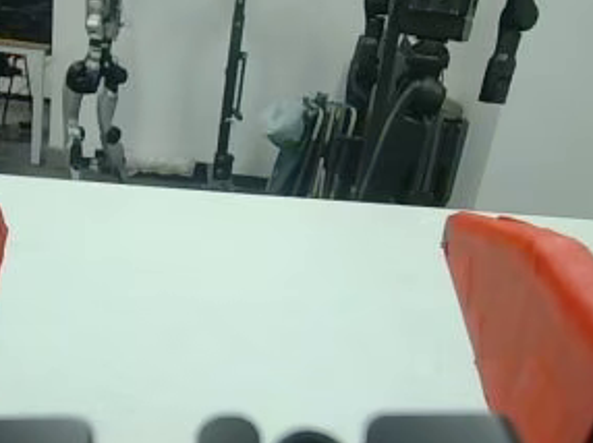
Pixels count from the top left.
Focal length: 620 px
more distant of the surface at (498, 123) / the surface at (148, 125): the surface at (148, 125)
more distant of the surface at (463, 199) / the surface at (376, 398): the surface at (463, 199)
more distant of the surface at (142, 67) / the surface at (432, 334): the surface at (142, 67)
